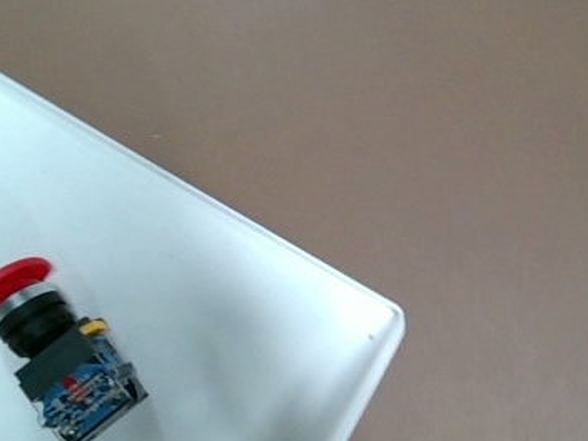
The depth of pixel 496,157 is forty-four centimetres.
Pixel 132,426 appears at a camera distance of twenty-nine centimetres.
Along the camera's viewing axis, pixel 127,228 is thirty-one centimetres out.
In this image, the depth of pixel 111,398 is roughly twenty-seven centimetres.
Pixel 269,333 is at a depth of thirty centimetres.
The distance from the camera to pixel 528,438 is forty centimetres.
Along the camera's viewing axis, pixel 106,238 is thirty-one centimetres out.
